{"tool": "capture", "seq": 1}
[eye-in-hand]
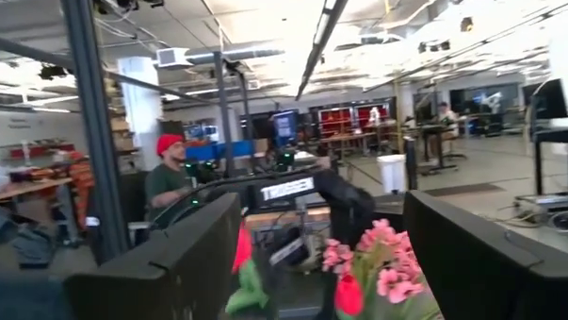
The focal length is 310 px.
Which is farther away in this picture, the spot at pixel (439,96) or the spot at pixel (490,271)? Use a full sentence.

For the spot at pixel (439,96) versus the spot at pixel (490,271), the deeper object is the spot at pixel (439,96).

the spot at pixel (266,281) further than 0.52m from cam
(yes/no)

No.

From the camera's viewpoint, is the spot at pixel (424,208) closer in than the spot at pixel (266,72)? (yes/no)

Yes.

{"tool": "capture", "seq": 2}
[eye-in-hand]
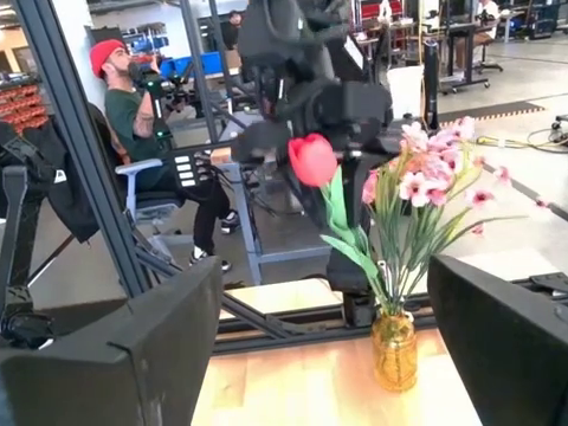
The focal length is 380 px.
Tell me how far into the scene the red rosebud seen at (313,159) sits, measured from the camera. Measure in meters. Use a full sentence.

From the lens, the red rosebud seen at (313,159) is about 0.355m away.

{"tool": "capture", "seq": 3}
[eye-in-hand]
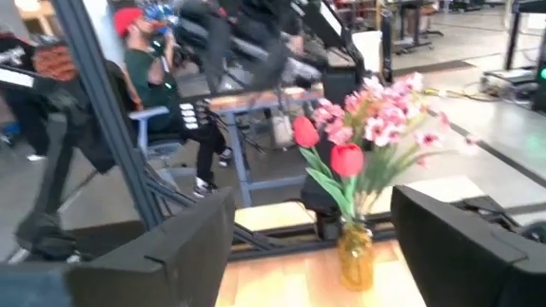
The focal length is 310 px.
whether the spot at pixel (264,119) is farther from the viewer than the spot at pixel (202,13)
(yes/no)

Yes.

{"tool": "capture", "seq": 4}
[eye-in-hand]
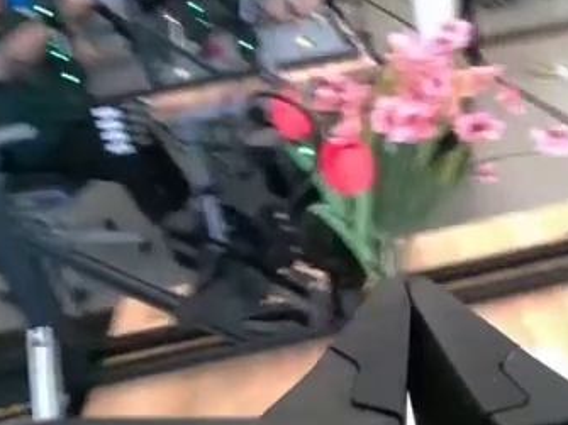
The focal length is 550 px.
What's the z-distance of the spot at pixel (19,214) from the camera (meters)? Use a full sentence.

From where the picture was taken, the spot at pixel (19,214) is about 0.631m away.

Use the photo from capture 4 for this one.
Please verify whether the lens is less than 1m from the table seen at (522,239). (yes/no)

Yes.

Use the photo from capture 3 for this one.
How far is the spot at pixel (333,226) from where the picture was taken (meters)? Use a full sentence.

From the lens, the spot at pixel (333,226) is about 0.669m away.

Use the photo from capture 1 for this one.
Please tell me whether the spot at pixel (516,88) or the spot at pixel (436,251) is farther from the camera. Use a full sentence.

In terms of distance to the camera, between the spot at pixel (516,88) and the spot at pixel (436,251) the larger belongs to the spot at pixel (516,88).

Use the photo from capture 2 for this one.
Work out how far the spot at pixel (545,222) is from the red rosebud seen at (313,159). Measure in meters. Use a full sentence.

The segment joining the spot at pixel (545,222) and the red rosebud seen at (313,159) has a length of 2.527m.

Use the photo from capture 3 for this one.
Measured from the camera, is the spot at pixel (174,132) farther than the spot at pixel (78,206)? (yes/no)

No.

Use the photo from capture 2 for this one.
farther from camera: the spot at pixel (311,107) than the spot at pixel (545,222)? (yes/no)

No.

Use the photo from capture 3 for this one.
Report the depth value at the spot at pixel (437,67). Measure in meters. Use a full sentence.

Looking through the camera, the spot at pixel (437,67) is about 4.206m away.

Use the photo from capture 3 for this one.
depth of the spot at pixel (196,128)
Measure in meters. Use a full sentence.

In camera coordinates, the spot at pixel (196,128) has a depth of 1.995m.

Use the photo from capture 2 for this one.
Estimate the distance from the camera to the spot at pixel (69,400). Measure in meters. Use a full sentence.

The distance from the camera to the spot at pixel (69,400) is 0.045m.

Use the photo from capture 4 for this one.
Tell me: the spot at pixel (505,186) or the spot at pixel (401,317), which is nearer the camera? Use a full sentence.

The spot at pixel (505,186) and the spot at pixel (401,317) differ in depth, and the closer of them is the spot at pixel (401,317).

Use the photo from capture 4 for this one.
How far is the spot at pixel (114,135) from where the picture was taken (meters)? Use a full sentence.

The camera sees the spot at pixel (114,135) at a depth of 1.995m.

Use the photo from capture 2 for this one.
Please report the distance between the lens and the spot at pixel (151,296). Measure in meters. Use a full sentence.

The distance between the lens and the spot at pixel (151,296) is 0.077m.

